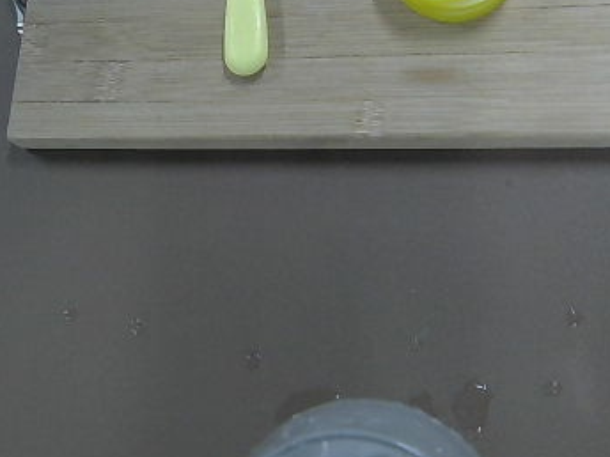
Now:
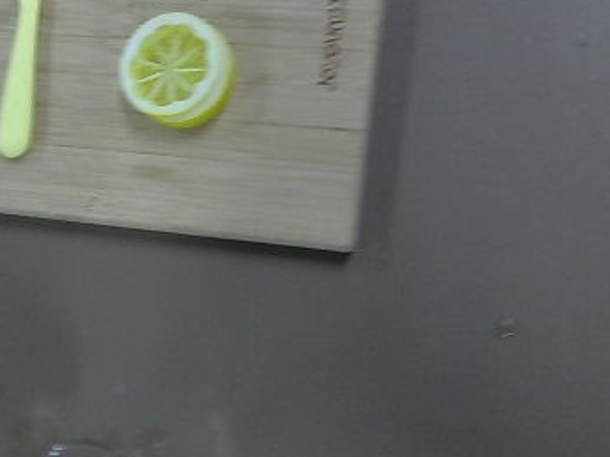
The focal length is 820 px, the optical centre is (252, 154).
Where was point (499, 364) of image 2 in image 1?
out of view
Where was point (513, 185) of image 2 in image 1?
out of view
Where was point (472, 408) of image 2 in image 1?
out of view
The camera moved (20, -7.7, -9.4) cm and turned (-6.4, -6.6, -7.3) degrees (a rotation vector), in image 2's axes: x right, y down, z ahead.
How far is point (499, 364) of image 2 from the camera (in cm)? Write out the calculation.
Same point in image 1: out of view, so can't triangulate
Estimated depth ≈ 41.8 cm
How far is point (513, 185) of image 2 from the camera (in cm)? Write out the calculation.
Same point in image 1: out of view, so can't triangulate
Estimated depth ≈ 43.4 cm
